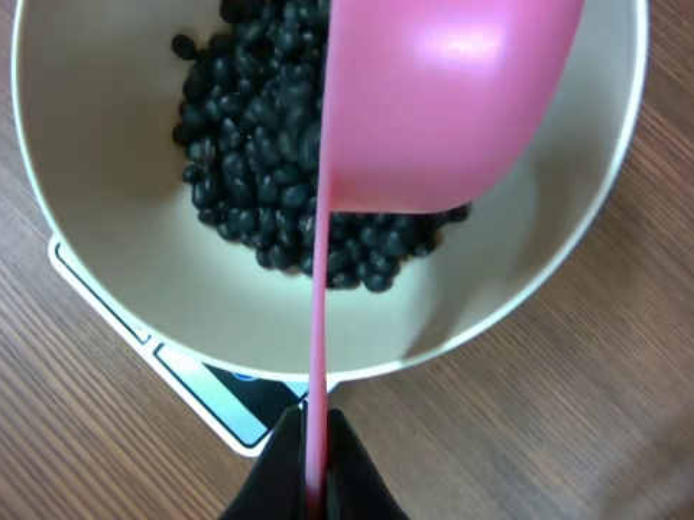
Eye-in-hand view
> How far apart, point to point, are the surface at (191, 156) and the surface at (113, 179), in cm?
3.5 centimeters
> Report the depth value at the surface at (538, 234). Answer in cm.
13.0 centimeters
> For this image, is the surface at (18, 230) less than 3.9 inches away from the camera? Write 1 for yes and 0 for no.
0
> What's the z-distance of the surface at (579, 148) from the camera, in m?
0.127 meters
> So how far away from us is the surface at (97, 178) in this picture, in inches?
5.9 inches
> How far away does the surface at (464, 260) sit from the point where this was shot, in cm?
16.1 centimeters
